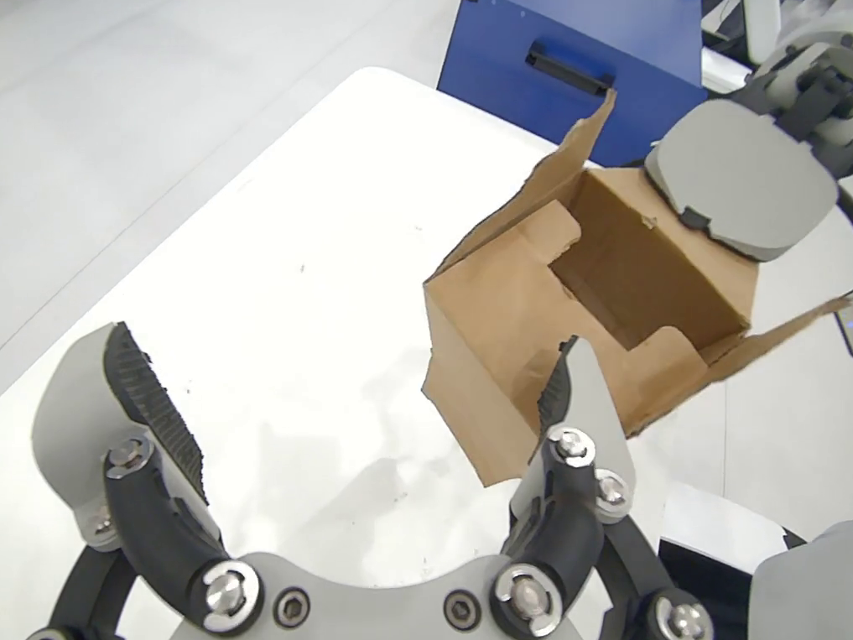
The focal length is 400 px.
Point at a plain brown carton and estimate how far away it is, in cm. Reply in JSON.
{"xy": [588, 253], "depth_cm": 16.8}
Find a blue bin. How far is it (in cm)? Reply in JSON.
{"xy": [569, 16], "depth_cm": 63.5}
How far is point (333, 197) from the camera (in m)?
0.512
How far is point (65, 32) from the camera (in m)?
1.723
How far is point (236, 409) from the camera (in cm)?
37.0
